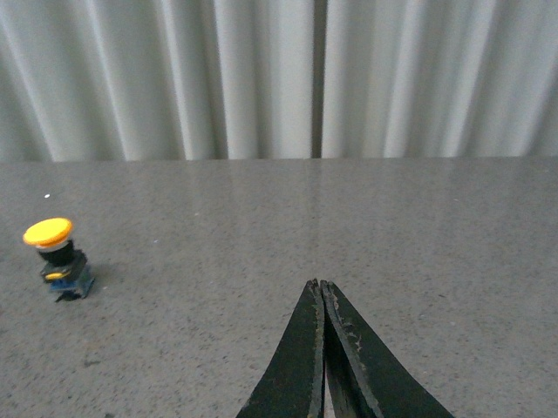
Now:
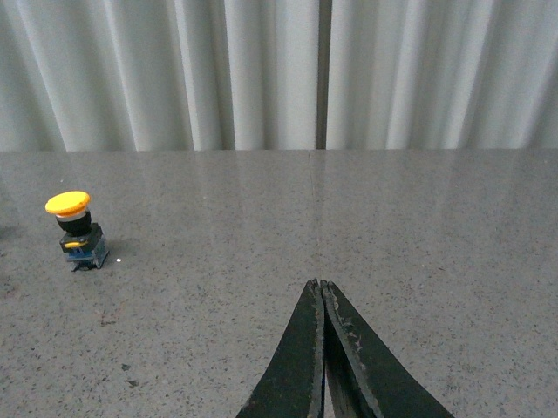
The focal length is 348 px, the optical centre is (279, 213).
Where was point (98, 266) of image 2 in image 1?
[82, 296]
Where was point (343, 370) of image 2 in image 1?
on the gripper
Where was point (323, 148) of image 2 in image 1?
[318, 157]
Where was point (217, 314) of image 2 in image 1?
[208, 352]
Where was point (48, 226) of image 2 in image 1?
[31, 250]
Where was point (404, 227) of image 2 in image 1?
[402, 247]
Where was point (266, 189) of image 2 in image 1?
[260, 204]
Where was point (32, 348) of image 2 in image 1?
[9, 395]
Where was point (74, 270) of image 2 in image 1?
[57, 300]
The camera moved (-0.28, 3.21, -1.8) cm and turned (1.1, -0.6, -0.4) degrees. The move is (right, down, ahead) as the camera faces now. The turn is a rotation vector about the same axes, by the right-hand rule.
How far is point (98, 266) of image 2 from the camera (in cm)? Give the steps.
Match in image 1: (82, 296)
Lens distortion: small
With the camera's turn undone = (82, 296) rotated by (-1.1, 0.6, 0.4) degrees = (85, 301)
Parallax in y = 301 - 266 = 35 px
Pixels from centre = 301 - 213 = 88 px
Depth = (focal length · move down - pixels from centre · move ahead) / parallax = (348 · 3.21 - 88 · (-1.8)) / 35 = (1117.08 - (-158.4)) / 35 = 1275.48 / 35 = 36.4 cm
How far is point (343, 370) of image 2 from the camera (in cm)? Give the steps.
Match in image 1: it moves with the camera, so can't triangulate
Depth by eye ≈ 7.2 cm
